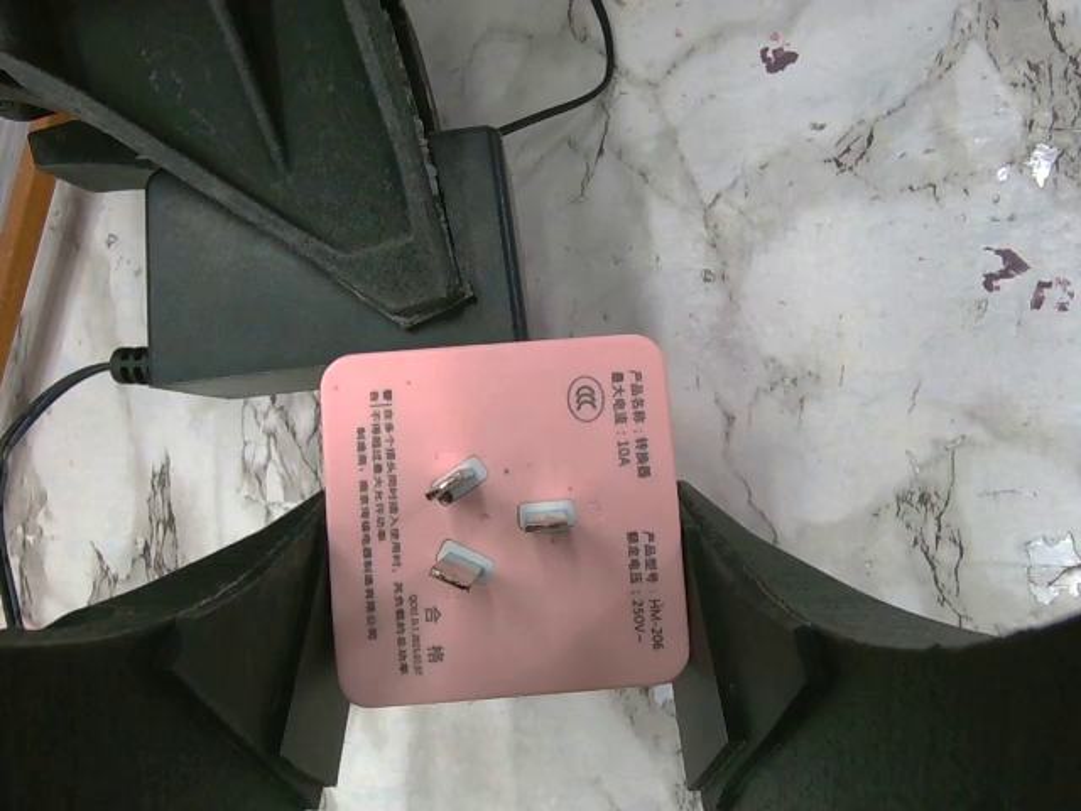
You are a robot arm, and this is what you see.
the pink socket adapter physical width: 5.8cm
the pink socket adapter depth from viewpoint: 11.1cm
